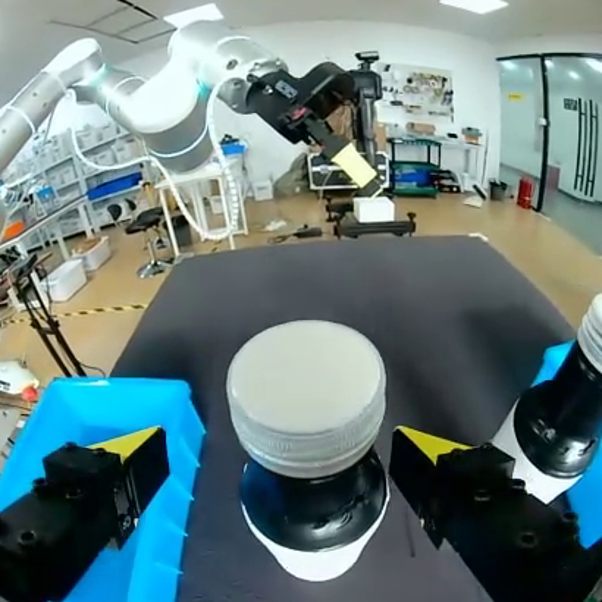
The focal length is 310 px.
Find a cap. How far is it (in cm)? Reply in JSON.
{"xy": [304, 388], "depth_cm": 7.2}
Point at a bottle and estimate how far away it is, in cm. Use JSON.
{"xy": [530, 436], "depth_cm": 11.2}
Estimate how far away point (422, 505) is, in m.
0.078
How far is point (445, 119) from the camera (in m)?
3.245
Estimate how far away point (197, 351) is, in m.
0.382
